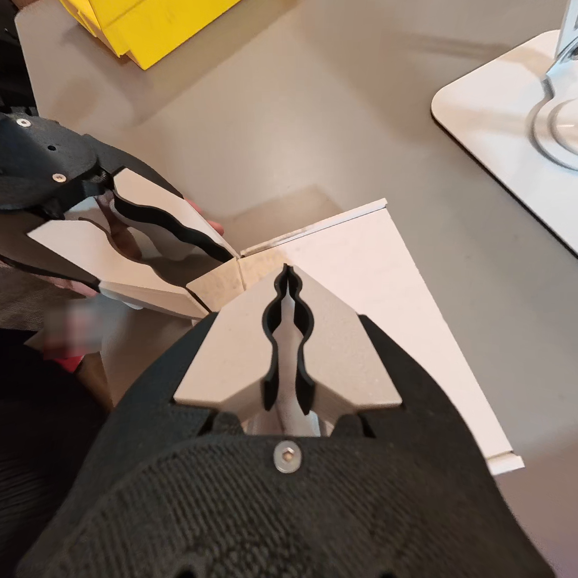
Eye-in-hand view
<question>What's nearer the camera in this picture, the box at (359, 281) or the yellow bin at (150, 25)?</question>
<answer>the box</answer>
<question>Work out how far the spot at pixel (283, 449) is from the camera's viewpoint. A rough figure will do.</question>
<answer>5 centimetres</answer>
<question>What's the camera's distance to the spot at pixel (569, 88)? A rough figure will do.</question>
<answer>22 centimetres</answer>
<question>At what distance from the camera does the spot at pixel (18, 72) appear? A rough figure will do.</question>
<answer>65 centimetres</answer>
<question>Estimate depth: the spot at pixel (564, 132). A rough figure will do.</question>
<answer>20 centimetres</answer>
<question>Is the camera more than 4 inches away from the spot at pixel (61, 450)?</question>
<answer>yes</answer>
